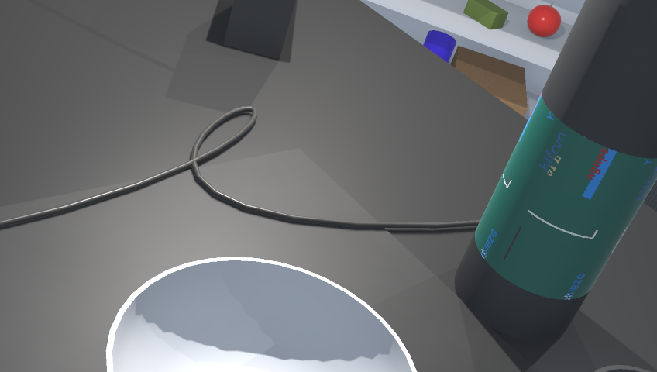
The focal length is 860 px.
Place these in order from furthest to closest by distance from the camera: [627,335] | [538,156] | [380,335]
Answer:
1. [627,335]
2. [538,156]
3. [380,335]

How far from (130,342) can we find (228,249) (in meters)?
0.138

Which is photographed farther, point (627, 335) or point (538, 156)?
point (627, 335)

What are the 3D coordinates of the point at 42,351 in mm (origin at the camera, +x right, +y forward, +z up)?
(-154, 463, -89)

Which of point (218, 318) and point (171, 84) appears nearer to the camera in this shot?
point (218, 318)

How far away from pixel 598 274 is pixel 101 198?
0.337 metres

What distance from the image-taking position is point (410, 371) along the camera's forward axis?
1.537 ft

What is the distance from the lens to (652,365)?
60.7 centimetres

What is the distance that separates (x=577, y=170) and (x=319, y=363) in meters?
0.192

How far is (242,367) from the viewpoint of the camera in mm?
488

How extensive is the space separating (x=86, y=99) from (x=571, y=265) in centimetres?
39.1

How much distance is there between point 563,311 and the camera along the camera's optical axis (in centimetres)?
57.6

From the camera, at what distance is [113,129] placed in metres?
0.658

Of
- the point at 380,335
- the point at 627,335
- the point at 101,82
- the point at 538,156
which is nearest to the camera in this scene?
the point at 380,335

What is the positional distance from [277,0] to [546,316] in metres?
0.393

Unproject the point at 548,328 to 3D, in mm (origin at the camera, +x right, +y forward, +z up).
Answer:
(149, 583, -97)

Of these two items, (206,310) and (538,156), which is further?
(538,156)

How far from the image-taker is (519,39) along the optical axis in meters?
1.789

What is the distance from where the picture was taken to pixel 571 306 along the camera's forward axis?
577 millimetres

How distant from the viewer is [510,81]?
192.7 cm

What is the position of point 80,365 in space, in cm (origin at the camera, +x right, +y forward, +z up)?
(-13.4, 46.2, -9.7)

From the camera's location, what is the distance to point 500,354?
1.861 ft

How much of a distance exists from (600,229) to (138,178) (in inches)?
12.54
